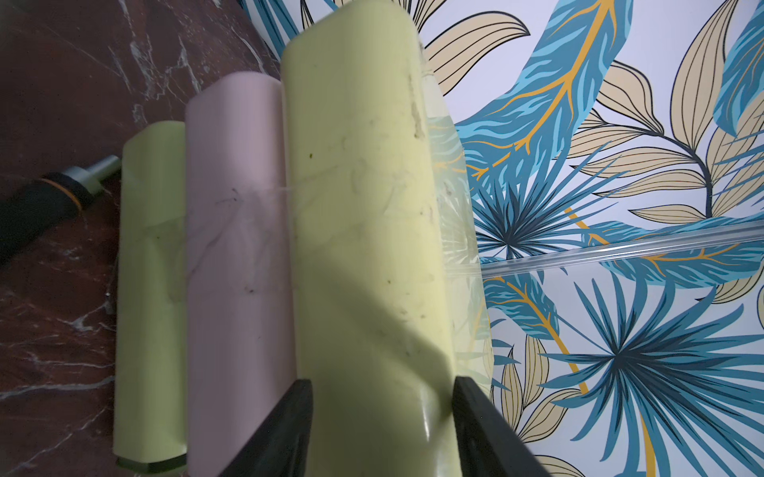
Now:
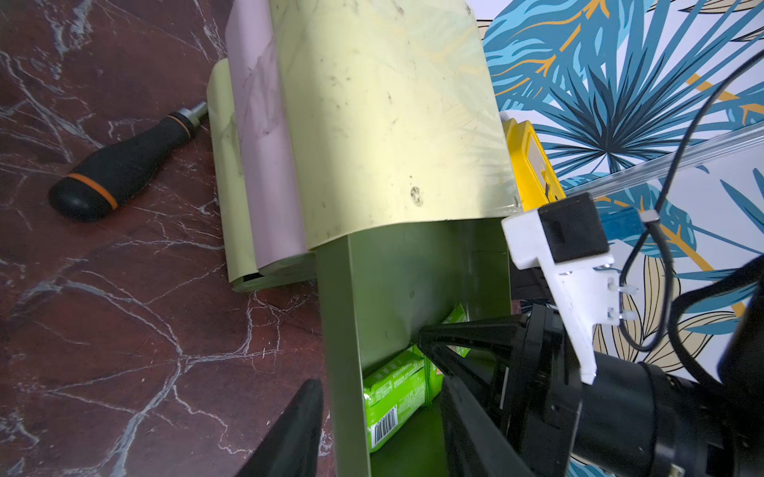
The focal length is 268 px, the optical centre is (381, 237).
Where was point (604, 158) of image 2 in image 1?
[504, 247]
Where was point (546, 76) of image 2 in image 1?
[478, 181]
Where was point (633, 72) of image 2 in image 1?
[535, 195]
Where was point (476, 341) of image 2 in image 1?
moved
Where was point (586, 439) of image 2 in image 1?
moved
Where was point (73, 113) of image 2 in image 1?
out of view
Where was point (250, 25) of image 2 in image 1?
[245, 132]
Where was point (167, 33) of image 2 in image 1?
[67, 39]
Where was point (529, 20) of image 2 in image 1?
[476, 136]
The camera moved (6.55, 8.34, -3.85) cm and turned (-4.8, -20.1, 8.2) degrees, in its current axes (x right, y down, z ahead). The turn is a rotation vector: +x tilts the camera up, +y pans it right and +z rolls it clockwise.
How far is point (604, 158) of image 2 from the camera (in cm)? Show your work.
Match in image 1: (504, 247)
Lens distortion: small
Without the rotation = (504, 247) rotated by (4.8, 20.1, -8.2) degrees = (646, 193)
Parallax in x = 646 - 604 = 42 px
Pixels from centre = 646 - 381 = 265 px
Depth = (focal length × move right - pixels from centre × move ahead) / parallax = (268 × 6.55 - 265 × (-3.85)) / 42 = (1755.4 - (-1020.25)) / 42 = 2775.65 / 42 = 66.1 cm
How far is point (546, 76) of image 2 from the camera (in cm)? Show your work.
Match in image 1: (478, 181)
Lens distortion: small, but non-square pixels can throw off triangulation
Depth by eye ≈ 51.3 cm
